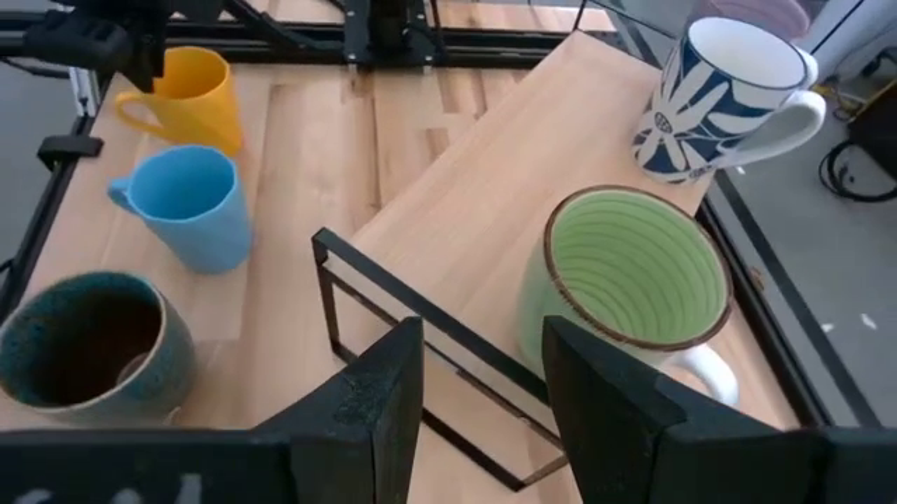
[request] From the camera's view, if the gripper moved a little leftward, would the space between it and the green mug at x=632, y=280 get smaller or larger?
[reply] larger
[request] Which side of the green mug at x=632, y=280 is its far side from the gripper, right or left, as the camera sees it?
[reply] right
